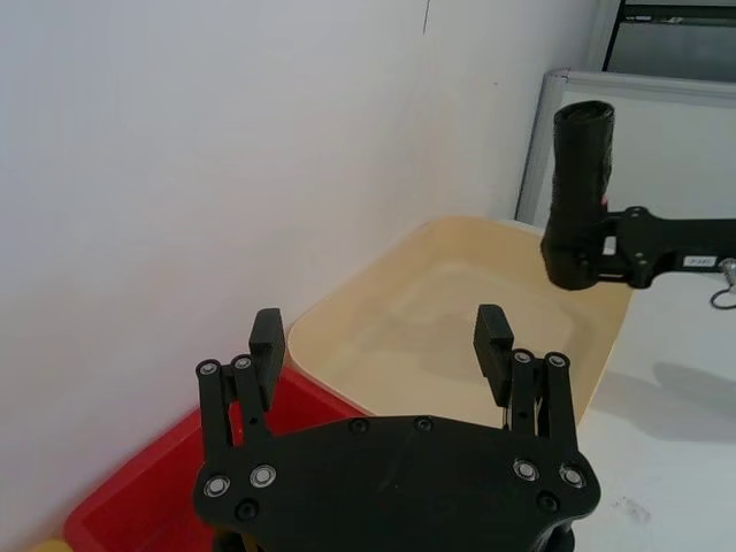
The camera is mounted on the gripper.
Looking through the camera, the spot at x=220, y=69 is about eleven inches away.
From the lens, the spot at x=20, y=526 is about eleven inches away.
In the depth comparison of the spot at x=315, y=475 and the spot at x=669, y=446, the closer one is the spot at x=315, y=475.
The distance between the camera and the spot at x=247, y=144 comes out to twelve inches.
